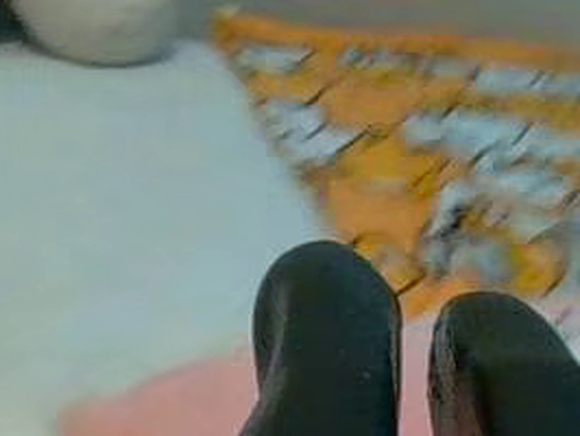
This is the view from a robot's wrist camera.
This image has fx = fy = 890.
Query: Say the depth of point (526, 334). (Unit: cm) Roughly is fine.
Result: 9cm
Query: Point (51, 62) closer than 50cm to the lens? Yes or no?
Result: no
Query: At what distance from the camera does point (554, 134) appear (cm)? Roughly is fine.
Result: 102cm
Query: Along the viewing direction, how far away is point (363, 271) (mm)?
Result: 101mm
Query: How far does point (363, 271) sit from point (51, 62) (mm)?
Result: 1038mm
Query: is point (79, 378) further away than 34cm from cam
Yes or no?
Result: yes
